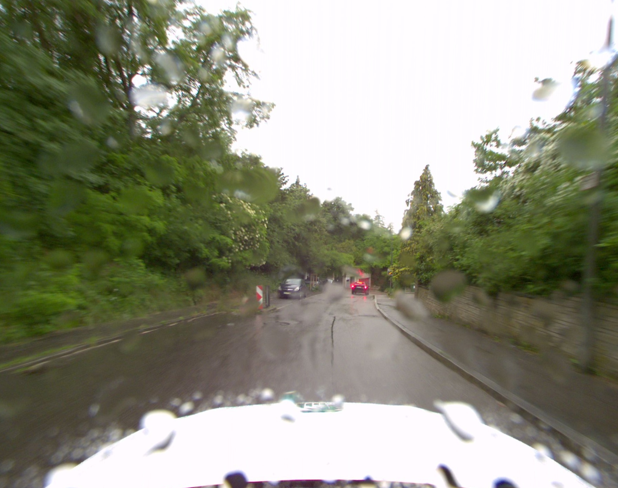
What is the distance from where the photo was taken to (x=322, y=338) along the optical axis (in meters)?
8.42

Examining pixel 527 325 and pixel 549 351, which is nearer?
pixel 549 351

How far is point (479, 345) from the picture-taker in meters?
6.94

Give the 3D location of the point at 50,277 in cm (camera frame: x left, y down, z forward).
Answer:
(653, 85, 845)

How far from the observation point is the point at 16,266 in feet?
26.0

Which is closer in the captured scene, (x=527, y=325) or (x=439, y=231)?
(x=527, y=325)

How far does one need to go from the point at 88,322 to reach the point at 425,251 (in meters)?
12.6

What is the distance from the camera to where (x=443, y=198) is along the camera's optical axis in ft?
107

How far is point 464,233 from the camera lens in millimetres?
11232

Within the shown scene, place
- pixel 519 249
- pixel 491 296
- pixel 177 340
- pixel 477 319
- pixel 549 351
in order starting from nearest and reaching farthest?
pixel 549 351
pixel 519 249
pixel 491 296
pixel 477 319
pixel 177 340

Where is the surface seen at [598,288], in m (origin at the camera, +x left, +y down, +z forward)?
(-4.33, 0.66, 4.99)

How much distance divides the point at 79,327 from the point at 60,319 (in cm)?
53

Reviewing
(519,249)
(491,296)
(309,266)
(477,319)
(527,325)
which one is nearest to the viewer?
(527,325)

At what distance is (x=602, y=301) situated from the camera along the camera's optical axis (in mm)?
4915

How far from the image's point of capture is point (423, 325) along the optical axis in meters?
9.94

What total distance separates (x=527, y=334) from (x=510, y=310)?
32.2 inches

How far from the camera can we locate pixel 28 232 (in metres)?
10.2

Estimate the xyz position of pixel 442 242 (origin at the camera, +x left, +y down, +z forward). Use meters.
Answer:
(-4.14, -0.01, 10.44)

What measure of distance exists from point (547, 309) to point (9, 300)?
10.5 meters

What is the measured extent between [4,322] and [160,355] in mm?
5780

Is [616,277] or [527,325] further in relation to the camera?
[527,325]

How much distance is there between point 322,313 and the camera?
14372 millimetres

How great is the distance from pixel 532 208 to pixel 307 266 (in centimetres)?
3196
